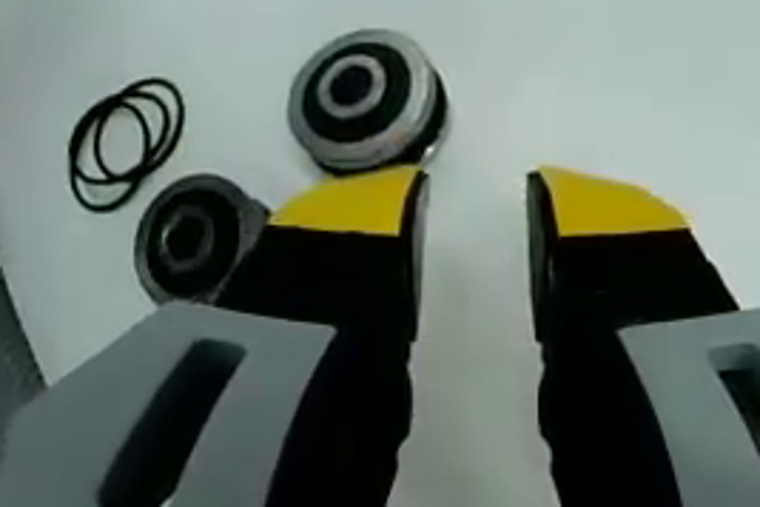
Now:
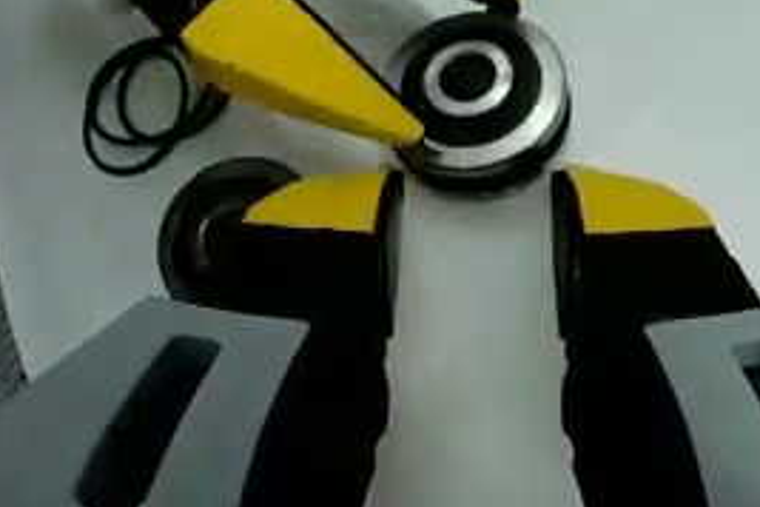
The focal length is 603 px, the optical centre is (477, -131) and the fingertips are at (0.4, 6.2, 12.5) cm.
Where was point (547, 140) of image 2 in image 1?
[421, 130]
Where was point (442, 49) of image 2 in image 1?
[332, 65]
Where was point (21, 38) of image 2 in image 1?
[4, 106]
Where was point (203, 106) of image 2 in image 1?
[162, 142]
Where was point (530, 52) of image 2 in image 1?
[401, 58]
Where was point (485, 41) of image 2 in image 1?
[364, 53]
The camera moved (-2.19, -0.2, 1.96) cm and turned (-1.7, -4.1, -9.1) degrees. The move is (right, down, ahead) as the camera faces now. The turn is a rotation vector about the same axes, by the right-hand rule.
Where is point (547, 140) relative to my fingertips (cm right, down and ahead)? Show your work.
In image 1: (421, 130)
Lens distortion: too large to triangulate
Depth ≈ 11.9 cm
Right of the camera ≈ 1.5 cm
Down from the camera ≈ 5.8 cm
Offset = (right, down, depth) - fingertips = (1.5, 5.8, 11.9) - (0.4, 6.2, 12.5) = (1.1, -0.4, -0.6) cm
Between the fingers? yes
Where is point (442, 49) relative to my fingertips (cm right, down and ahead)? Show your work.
In image 1: (332, 65)
Lens distortion: too large to triangulate
Depth ≈ 13.4 cm
Right of the camera = (x - centre x) × depth / focal length = (442 - 477) × 13.4 / 603 = -0.8 cm
Down from the camera = (y - centre y) × depth / focal length = (49 - (-131)) × 13.4 / 603 = 4.0 cm
Offset = (right, down, depth) - fingertips = (-0.8, 4.0, 13.4) - (0.4, 6.2, 12.5) = (-1.2, -2.2, 0.9) cm
Between the fingers? no
